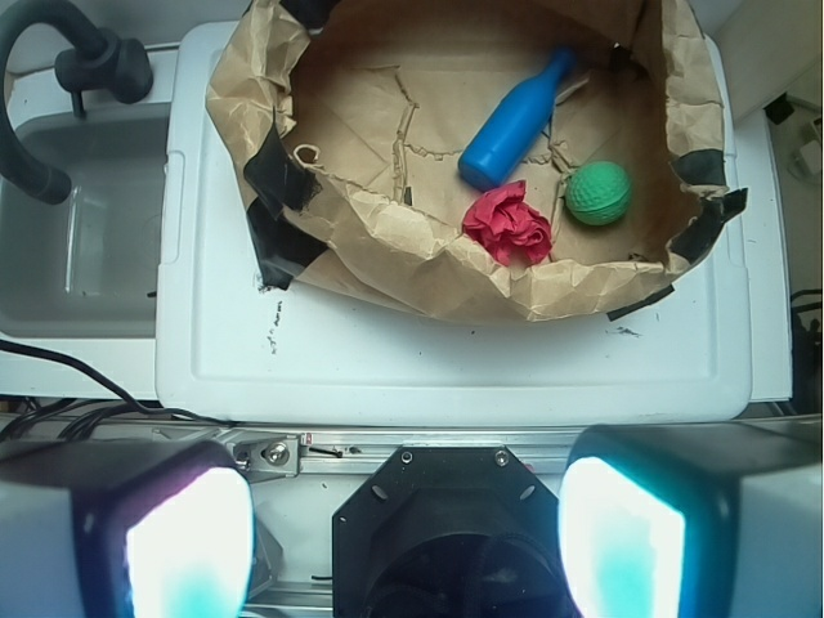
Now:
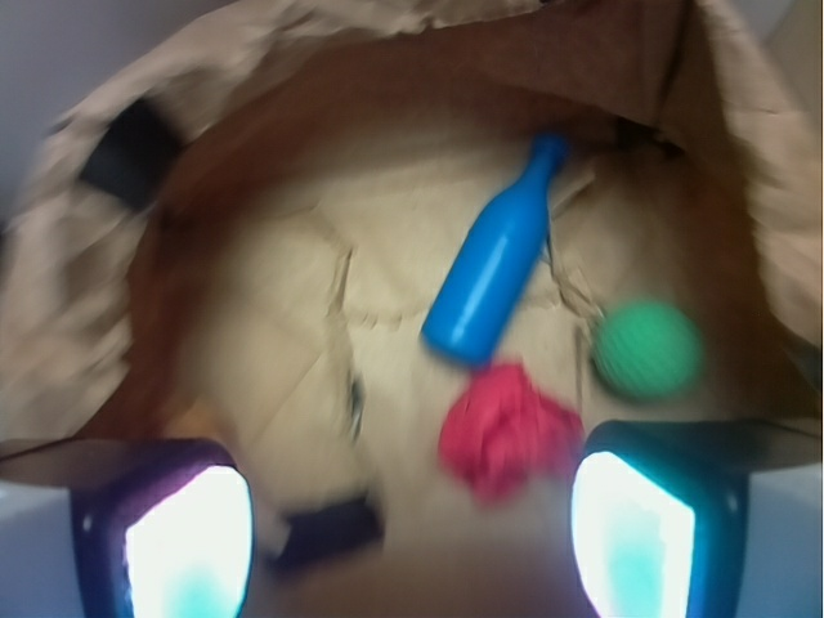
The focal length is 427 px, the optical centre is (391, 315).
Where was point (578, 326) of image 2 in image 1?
[559, 180]
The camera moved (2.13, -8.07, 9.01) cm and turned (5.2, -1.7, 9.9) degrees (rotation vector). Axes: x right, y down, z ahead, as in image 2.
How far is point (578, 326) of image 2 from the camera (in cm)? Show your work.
Same point in image 1: (559, 180)
Lens distortion: small
With the camera's turn undone = (559, 180) rotated by (-5.2, 1.7, -9.9) degrees = (547, 193)
Disparity in y = 193 - 326 = -133 px
Pixels from centre = 193 - 315 = -122 px
Depth = (focal length * move down - pixels from centre * move ahead) / disparity = (427 * (-8.07) - (-122) * 9.01) / (-133) = (-3445.89 - (-1099.22)) / (-133) = -2346.67 / (-133) = 17.6 cm
